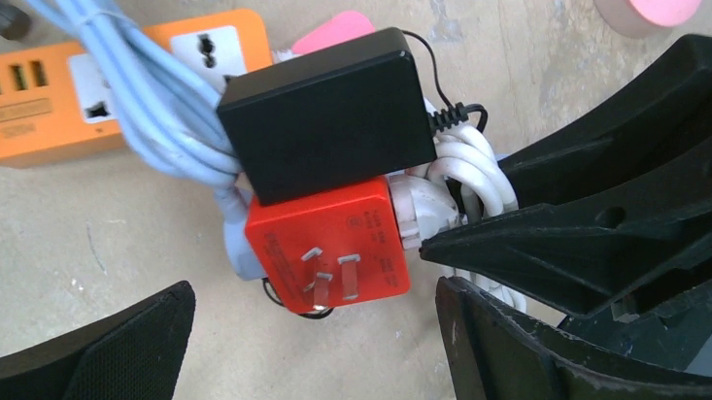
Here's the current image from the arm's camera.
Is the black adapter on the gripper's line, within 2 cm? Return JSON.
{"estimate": false}

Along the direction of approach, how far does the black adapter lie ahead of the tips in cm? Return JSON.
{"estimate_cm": 3.8}

